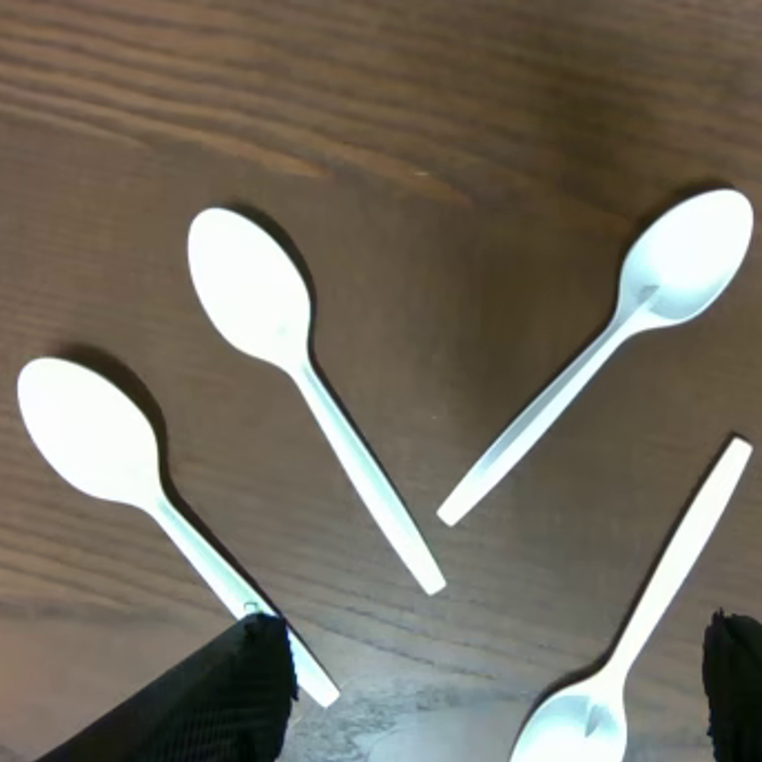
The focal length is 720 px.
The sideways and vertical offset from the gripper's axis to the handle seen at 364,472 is 5 cm left and 7 cm down.
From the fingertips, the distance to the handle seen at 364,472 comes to 19 cm.
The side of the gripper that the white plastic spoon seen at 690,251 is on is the right.
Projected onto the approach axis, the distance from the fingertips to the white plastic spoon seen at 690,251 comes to 20 cm.
